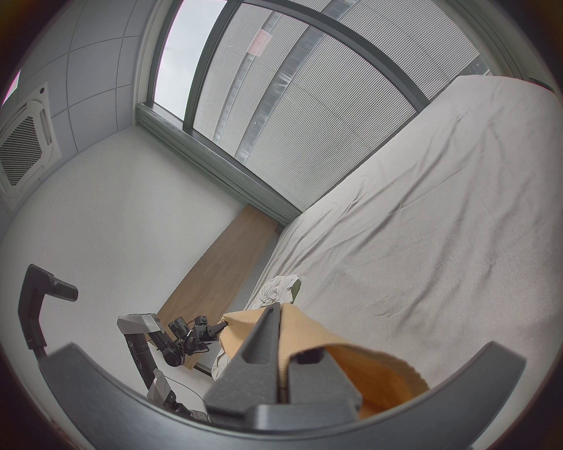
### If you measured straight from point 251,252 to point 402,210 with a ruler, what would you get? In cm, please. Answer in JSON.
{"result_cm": 117.8}

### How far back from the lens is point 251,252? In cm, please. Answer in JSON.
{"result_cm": 133.7}

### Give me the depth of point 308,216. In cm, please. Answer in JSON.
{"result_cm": 121.7}

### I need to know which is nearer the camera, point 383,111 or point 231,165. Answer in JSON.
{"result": "point 383,111"}

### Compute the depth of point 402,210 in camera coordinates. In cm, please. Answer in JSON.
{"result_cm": 38.8}

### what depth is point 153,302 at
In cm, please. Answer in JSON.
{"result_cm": 79.0}

